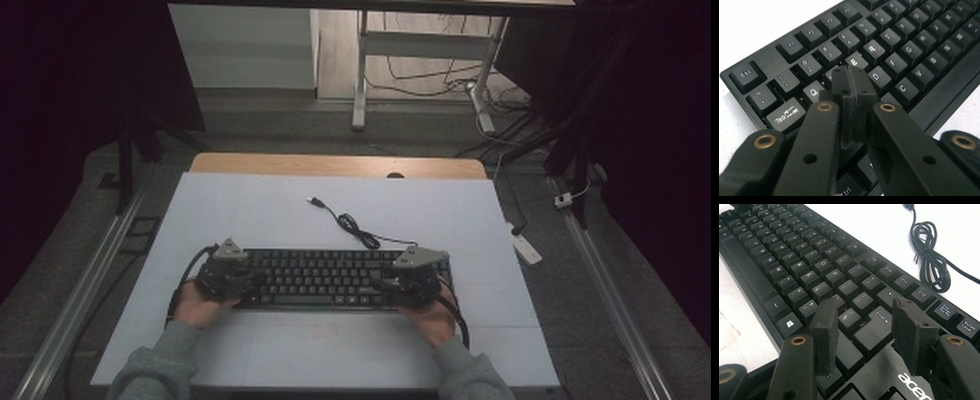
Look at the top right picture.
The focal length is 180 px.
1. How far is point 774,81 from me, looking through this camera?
Approximately 11.6 centimetres.
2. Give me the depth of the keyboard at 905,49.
Roughly 14.1 centimetres.
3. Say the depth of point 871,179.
Approximately 10.4 centimetres.
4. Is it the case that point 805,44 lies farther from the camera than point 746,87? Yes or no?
yes
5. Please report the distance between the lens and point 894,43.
About 14.1 centimetres.
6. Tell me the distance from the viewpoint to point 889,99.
Approximately 12.3 centimetres.
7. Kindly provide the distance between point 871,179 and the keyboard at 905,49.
I get 9.7 centimetres.
